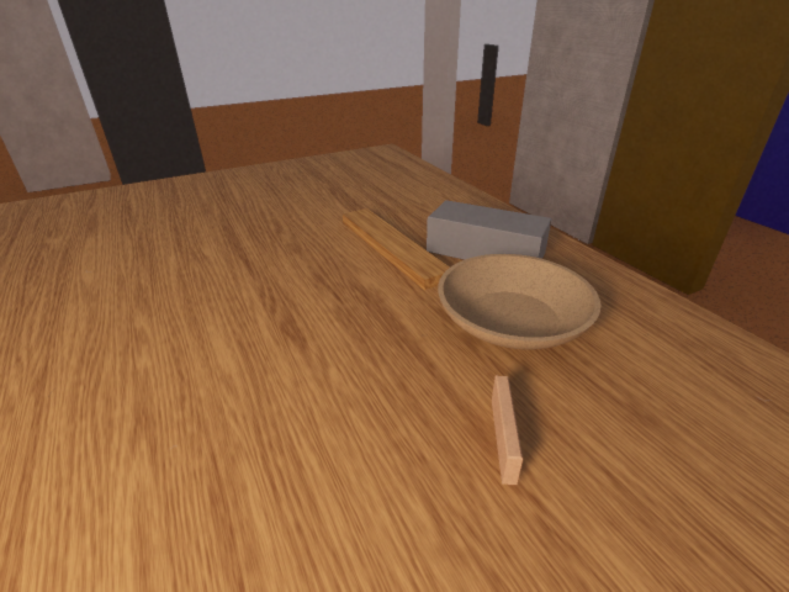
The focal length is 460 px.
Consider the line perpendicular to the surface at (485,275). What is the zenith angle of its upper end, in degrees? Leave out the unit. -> 45
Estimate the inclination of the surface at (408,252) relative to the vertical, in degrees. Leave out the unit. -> 90
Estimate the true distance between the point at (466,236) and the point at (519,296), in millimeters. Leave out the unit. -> 82
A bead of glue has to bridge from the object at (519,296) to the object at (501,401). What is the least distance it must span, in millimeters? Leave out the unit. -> 27
